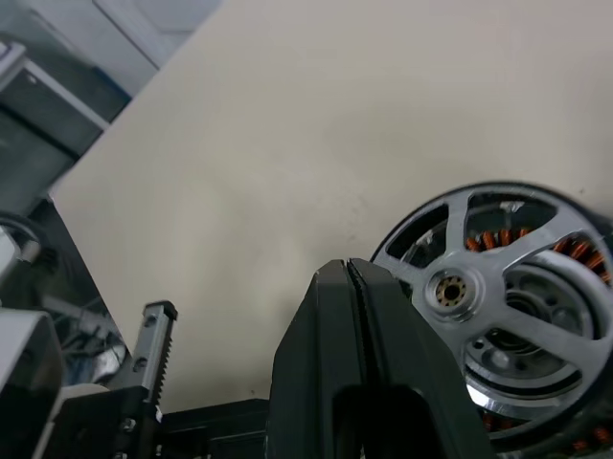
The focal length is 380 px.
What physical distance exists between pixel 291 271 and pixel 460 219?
0.385ft

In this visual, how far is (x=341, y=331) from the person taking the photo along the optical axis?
0.211ft

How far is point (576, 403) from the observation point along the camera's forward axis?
0.299ft

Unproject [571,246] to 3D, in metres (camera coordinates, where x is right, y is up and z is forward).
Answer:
(0.076, -0.005, 0.106)

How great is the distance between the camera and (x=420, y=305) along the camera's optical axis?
108 mm

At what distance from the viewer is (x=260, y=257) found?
0.232 metres

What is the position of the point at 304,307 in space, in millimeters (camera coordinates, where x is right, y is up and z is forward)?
(0, -15, 74)

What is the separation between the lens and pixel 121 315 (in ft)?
0.925

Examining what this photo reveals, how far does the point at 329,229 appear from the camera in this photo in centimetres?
21.3

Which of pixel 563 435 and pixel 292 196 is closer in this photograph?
pixel 563 435

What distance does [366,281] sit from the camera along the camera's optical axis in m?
0.076

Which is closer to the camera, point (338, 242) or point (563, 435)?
point (563, 435)

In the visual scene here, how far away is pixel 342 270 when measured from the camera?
8.4 cm

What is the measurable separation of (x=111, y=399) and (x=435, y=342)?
0.112 metres

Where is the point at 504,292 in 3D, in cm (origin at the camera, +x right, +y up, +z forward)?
(5.5, -1.7, 10.3)

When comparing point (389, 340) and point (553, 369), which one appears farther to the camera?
point (553, 369)

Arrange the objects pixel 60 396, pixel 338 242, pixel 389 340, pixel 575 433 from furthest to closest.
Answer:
pixel 338 242
pixel 60 396
pixel 575 433
pixel 389 340

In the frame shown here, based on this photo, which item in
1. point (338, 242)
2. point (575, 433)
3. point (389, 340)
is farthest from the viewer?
point (338, 242)

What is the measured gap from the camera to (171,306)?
163mm

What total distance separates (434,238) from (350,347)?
0.232 feet

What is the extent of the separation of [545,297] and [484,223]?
0.088ft

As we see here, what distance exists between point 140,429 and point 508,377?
11.4 cm
